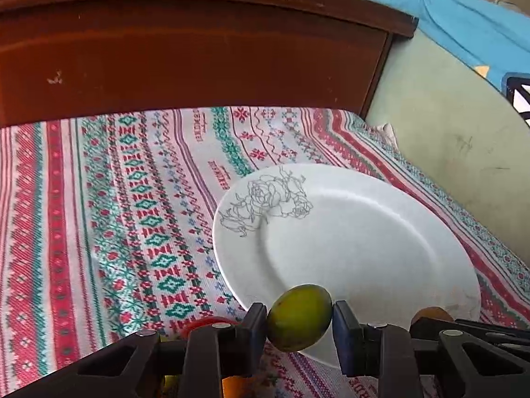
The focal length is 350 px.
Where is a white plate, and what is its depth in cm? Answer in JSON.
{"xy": [361, 231], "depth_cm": 27.6}
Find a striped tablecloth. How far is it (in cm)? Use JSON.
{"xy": [69, 231], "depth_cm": 19.5}
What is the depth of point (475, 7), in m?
0.300
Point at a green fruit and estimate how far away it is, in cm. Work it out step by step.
Pixel: (300, 317)
Endpoints: (279, 297), (320, 338)
Apparent size = √((320 − 279)² + (338 − 297)²) = 58 px
Real size ≈ 2.5 cm
Distance from the camera = focal length × real size ÷ apparent size = 350 × 2.5 ÷ 58 = 15.1 cm
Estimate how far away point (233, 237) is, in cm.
22.0
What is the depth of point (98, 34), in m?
0.215
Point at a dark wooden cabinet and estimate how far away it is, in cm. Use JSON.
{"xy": [185, 59], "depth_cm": 27.7}
